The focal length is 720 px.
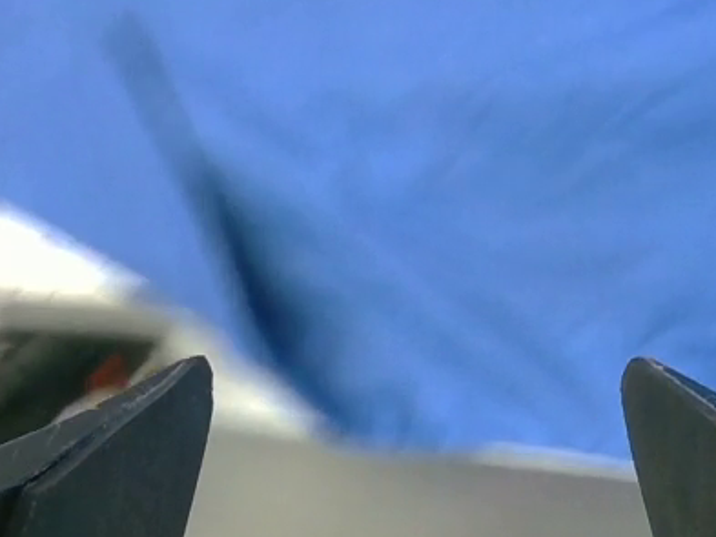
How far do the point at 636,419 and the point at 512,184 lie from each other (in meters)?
0.27

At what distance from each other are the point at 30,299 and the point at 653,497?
63.4cm

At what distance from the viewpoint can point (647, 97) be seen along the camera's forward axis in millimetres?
341

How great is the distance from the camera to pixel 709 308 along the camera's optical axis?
0.37 m

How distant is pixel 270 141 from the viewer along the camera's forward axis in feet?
1.52

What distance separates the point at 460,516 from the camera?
520 millimetres

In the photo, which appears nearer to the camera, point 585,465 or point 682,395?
point 682,395

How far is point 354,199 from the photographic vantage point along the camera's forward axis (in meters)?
0.45

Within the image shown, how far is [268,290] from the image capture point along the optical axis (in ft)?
1.67

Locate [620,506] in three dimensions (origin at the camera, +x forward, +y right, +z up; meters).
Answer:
(0.448, 0.171, -0.156)

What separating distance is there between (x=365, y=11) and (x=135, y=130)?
0.20 m

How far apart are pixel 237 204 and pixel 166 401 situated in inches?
14.87

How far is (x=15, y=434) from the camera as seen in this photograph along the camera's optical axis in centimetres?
53.7

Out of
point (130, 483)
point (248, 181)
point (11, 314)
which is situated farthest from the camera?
point (11, 314)

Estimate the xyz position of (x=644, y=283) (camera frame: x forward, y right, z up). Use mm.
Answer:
(382, 157, -8)

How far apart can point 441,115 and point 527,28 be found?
0.221 ft

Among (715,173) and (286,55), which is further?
(286,55)

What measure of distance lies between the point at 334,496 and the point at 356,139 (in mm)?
299

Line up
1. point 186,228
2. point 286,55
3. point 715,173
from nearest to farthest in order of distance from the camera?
point 715,173 < point 286,55 < point 186,228

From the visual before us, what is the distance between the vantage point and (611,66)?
1.126 feet

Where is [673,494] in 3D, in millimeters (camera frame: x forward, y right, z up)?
(116, 54, -39)

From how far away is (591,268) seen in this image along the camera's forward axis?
39.1 cm

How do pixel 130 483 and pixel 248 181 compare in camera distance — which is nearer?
pixel 130 483
